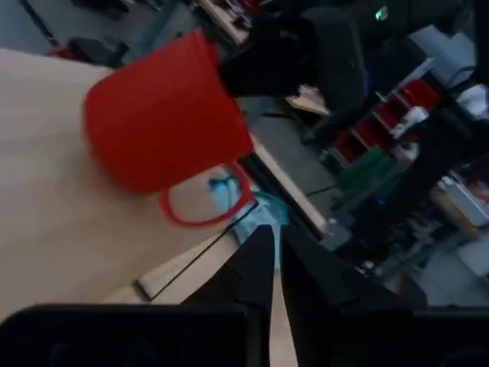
on the wrist cam picture how far up or down is the red mug located at 166,130 from where the fingers aim
Reply in plain English.
Moving 2.1 cm up aligns it.
What's the lateral misalignment of the red mug located at 166,130 relative to the jaws? Reply in plain English.
5.9 cm to the left to line up with the red mug located at 166,130.
Along the gripper's pointing direction, how far is the fingertip plane from the red mug located at 166,130? Reply in plain English.
9.2 cm ahead.
